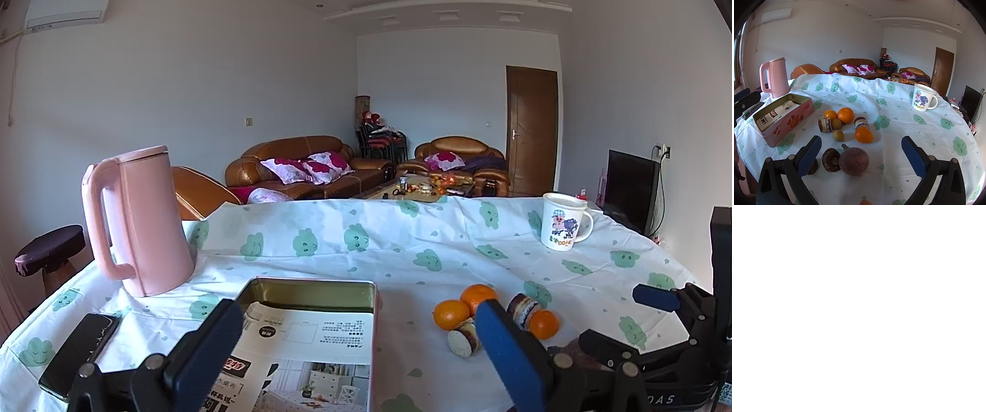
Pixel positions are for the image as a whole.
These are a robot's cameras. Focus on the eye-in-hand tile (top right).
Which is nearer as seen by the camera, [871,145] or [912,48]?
[871,145]

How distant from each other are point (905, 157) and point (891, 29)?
522.1 centimetres

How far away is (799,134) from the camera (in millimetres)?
202

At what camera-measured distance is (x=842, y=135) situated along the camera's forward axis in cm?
20.2

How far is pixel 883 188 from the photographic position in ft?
0.38

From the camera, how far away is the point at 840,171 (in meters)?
0.14

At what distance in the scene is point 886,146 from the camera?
196 mm

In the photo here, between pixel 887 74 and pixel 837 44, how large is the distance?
2042 millimetres

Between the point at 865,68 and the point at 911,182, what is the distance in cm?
317.7

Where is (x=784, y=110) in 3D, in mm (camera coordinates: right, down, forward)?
(-292, 6, 285)

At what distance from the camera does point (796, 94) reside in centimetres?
30.9

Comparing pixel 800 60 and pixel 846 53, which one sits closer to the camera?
pixel 800 60

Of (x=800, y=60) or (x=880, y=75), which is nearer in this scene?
(x=800, y=60)

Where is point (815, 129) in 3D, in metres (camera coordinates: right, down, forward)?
(-0.118, 0.054, 0.227)

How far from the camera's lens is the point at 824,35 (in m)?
2.00

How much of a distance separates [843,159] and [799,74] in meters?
1.65

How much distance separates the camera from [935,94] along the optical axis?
0.39 m
